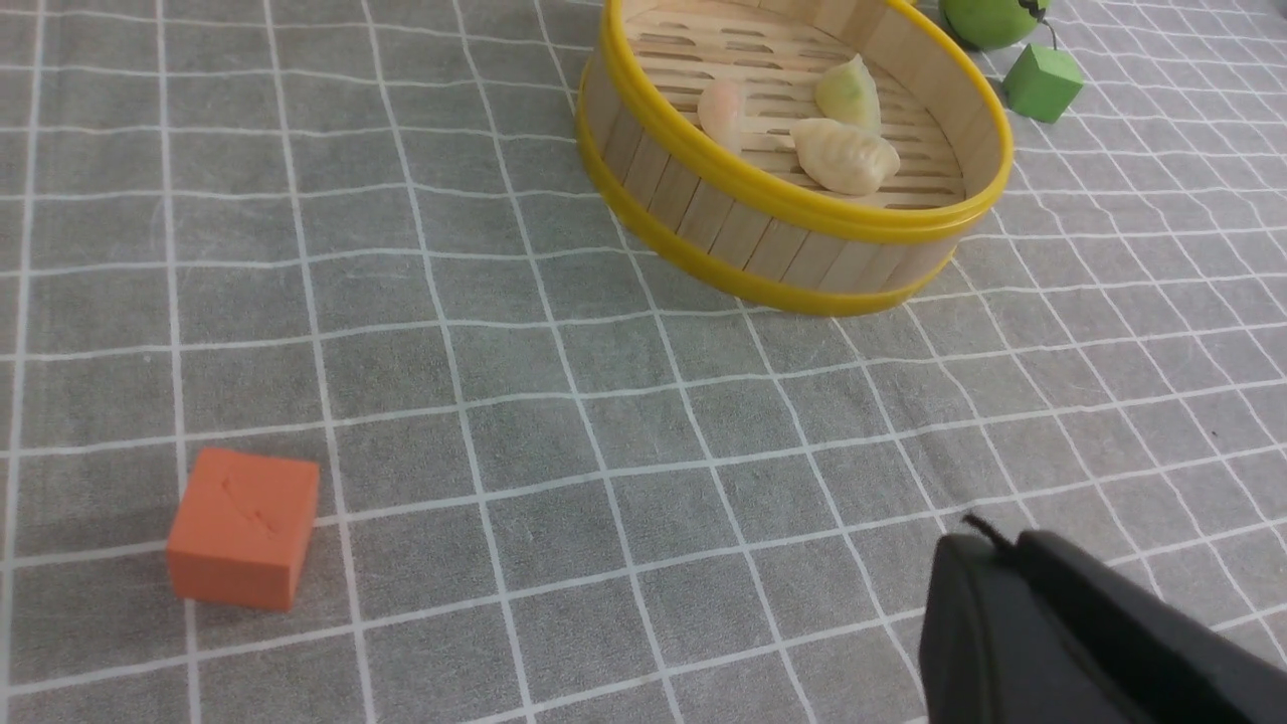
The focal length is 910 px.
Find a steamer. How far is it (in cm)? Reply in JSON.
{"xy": [783, 215], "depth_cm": 40.5}
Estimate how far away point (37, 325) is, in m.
0.33
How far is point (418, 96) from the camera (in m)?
0.47
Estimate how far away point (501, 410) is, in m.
0.37
